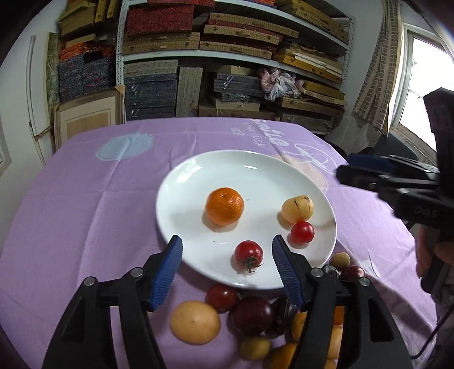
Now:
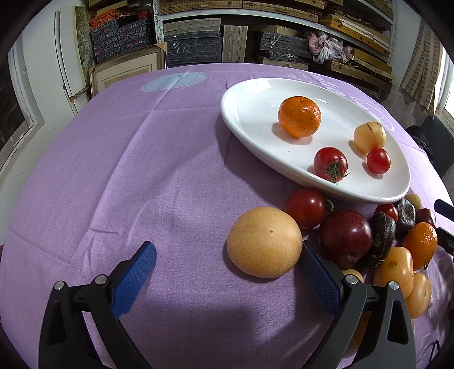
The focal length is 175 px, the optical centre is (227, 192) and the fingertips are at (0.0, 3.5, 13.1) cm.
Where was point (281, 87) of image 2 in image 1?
[213, 162]
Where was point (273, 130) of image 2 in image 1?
[203, 217]
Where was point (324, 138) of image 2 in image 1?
[251, 216]
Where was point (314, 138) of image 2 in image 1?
[240, 222]
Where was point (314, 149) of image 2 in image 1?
[238, 237]
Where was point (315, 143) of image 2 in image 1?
[241, 226]
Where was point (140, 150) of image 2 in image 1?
[97, 239]
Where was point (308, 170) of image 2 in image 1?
[230, 258]
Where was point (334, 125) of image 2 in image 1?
[266, 195]
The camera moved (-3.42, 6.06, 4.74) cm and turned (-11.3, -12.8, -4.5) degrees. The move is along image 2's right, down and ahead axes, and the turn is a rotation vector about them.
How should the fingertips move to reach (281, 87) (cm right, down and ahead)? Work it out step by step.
Match in image 1: (213, 162)
Lens distortion: too large to triangulate
Depth by eye: about 24.0 cm
Right of the camera: about 8.7 cm
Down from the camera: about -17.2 cm
From the fingertips = (right, down, depth) - fingertips = (8.7, -17.2, 24.0) - (0.0, 3.5, 13.1) = (8.7, -20.7, 10.9) cm
Would closing now pinch that exact spot? no
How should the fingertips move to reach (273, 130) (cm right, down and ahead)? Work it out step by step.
Match in image 1: (203, 217)
Lens distortion: too large to triangulate
Depth by eye: about 19.0 cm
Right of the camera: about 5.4 cm
Down from the camera: about -7.3 cm
From the fingertips = (right, down, depth) - fingertips = (5.4, -7.3, 19.0) - (0.0, 3.5, 13.1) = (5.4, -10.8, 5.9) cm
Would closing now pinch that exact spot? no
